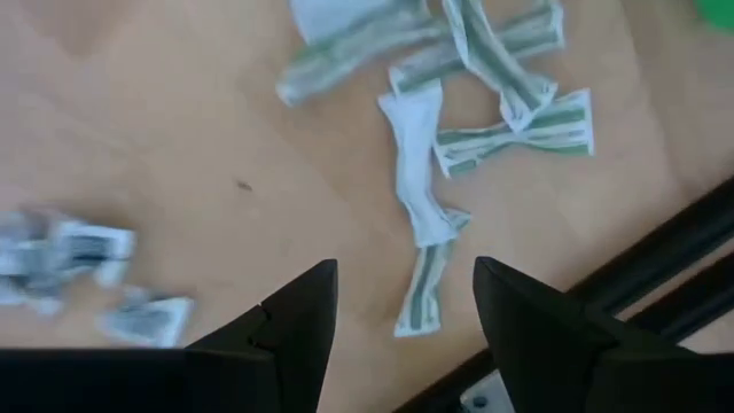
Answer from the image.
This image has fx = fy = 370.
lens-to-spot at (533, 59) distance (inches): 7.6
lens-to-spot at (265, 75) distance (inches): 7.1
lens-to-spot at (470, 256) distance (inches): 9.2
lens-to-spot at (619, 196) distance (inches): 9.0
